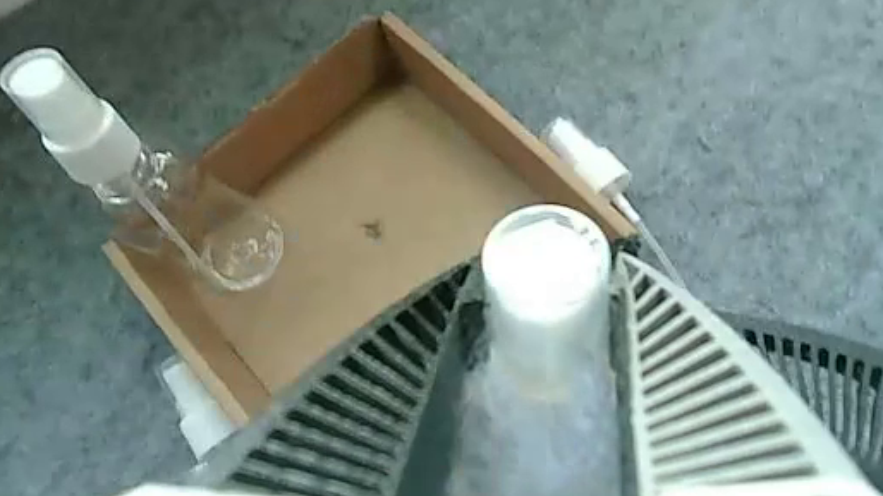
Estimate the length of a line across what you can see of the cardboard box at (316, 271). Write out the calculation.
True size ≈ 15.3 cm
Opposite edges: (195, 369), (510, 117)
Size in pixels = √((510 − 195)² + (369 − 117)²) = 403 px
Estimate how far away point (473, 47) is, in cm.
38.0
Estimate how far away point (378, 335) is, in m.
0.112
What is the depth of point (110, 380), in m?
0.330
